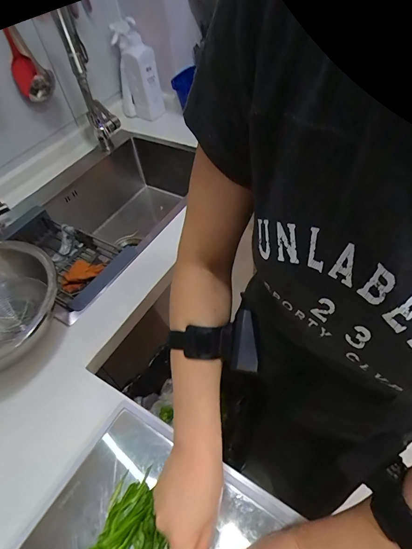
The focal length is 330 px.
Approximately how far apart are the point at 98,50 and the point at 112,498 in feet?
3.80

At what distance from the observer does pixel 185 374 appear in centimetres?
36.1

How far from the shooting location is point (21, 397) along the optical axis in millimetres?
547

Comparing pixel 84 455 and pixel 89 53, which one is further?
pixel 89 53

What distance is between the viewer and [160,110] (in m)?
1.09

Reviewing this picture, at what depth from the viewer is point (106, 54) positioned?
1.04 metres

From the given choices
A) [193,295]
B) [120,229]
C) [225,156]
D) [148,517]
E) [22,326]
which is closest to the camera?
[225,156]

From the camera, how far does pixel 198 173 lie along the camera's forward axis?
311 mm

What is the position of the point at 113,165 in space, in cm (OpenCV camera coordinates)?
(-30.1, -35.7, 106.2)

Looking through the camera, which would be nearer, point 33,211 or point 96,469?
point 96,469

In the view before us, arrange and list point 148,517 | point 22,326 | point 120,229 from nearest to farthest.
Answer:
point 148,517
point 22,326
point 120,229

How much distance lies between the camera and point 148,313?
700mm

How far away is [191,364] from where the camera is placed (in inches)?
14.23

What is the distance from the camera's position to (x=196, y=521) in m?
0.32

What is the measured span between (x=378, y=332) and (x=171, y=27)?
3.475 feet

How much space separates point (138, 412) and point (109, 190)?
0.82 m

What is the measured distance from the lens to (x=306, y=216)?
23.0 cm

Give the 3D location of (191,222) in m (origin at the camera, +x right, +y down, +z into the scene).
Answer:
(-0.016, -0.055, 0.345)

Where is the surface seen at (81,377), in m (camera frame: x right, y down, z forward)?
(-0.218, 0.180, 0.570)

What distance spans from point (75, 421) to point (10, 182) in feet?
2.21

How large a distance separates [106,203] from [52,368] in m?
0.71

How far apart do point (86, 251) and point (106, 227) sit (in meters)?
0.22

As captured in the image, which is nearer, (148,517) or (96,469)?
(148,517)
